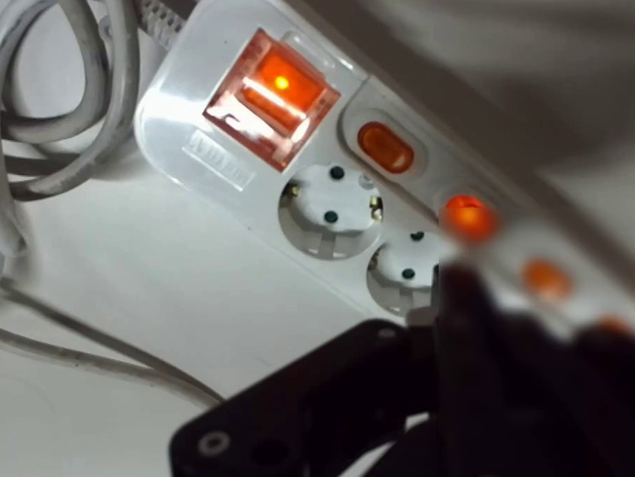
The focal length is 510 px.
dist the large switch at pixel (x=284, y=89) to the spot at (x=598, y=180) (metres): 0.142
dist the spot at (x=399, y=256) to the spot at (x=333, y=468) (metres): 0.118
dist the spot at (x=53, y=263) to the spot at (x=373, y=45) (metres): 0.182
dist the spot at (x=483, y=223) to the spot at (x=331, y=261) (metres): 0.060
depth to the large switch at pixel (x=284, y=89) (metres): 0.172
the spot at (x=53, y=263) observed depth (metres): 0.260
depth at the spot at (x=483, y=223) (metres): 0.188
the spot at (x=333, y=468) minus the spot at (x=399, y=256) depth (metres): -0.107
